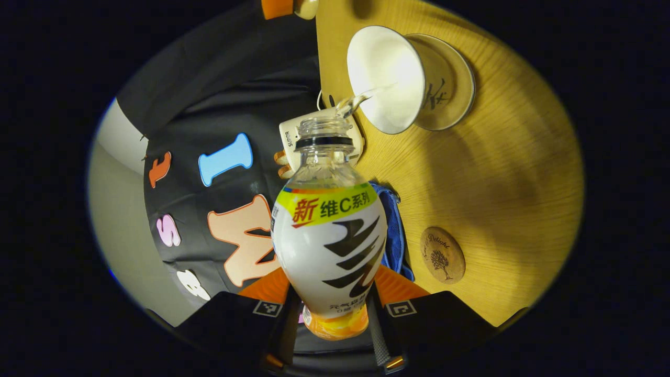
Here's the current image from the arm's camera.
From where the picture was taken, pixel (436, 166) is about 14.9 centimeters away.
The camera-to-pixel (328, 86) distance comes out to 42.2 centimeters.
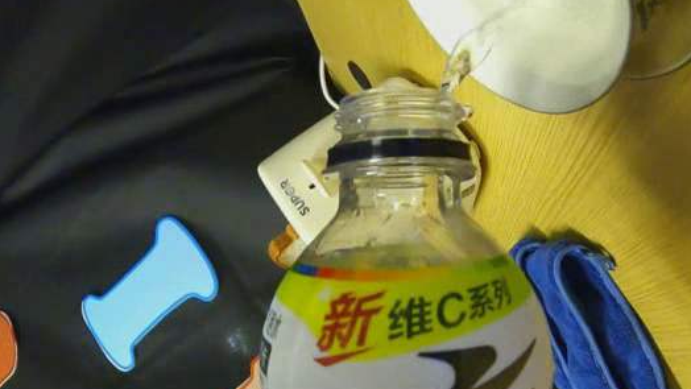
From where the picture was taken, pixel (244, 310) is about 61.8 centimeters away.
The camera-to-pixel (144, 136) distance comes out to 73.2 centimeters.
